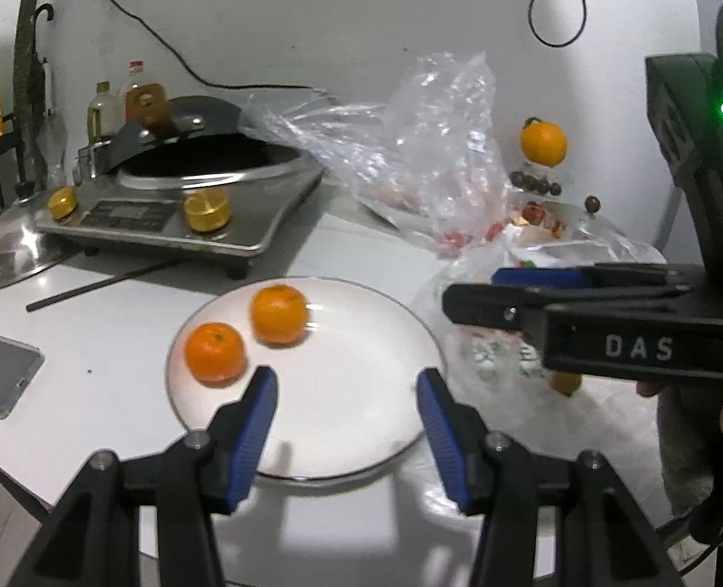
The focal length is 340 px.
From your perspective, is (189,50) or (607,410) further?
(189,50)

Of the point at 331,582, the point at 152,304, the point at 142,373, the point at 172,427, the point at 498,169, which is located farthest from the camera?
the point at 498,169

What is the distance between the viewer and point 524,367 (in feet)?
0.847

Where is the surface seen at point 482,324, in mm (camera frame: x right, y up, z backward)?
(51, -13, -136)

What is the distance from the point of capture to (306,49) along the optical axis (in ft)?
1.793

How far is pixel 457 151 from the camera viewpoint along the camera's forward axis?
396 mm

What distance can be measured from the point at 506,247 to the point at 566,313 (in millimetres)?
278

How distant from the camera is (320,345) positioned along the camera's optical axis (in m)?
0.249

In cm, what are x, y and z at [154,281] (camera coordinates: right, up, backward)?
(-21.3, 1.2, -30.3)

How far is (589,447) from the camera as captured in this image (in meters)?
0.188

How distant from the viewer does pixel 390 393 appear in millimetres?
216

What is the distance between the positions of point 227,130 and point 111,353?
1.139ft

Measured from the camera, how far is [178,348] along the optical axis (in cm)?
19.3

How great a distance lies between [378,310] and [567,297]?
175 mm

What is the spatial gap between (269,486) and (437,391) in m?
0.118

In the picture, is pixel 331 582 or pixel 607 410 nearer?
pixel 331 582

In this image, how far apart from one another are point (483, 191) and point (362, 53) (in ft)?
1.319

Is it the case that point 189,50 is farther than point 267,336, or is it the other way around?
point 189,50

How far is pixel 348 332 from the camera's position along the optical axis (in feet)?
0.860

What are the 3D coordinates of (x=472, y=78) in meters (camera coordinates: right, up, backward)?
(0.149, 0.280, -0.360)

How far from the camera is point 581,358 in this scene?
0.256ft

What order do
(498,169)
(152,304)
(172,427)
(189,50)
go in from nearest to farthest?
(172,427)
(152,304)
(498,169)
(189,50)

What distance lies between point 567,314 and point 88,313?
357 millimetres
